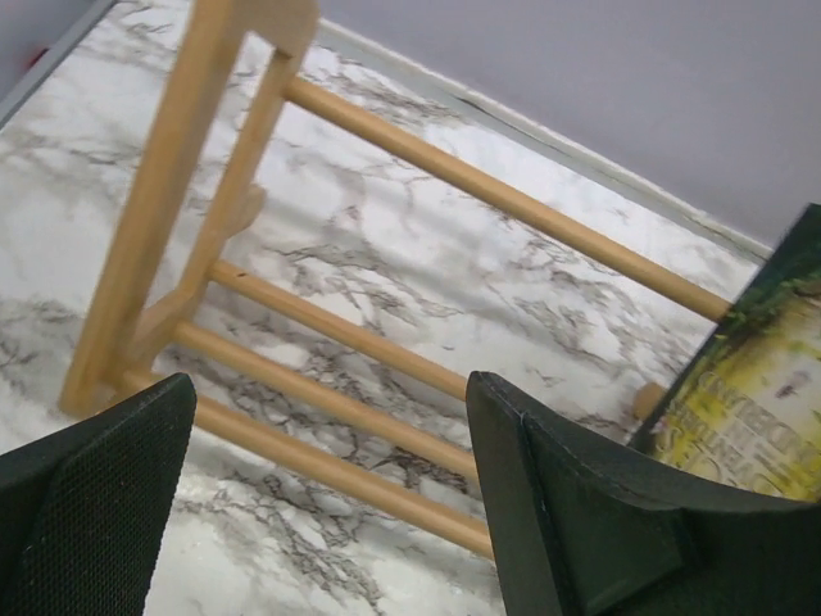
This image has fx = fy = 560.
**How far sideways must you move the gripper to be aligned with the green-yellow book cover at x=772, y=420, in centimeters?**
Right by 21.5 centimeters

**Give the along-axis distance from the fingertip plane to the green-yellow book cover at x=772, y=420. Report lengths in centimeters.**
5.2 centimeters

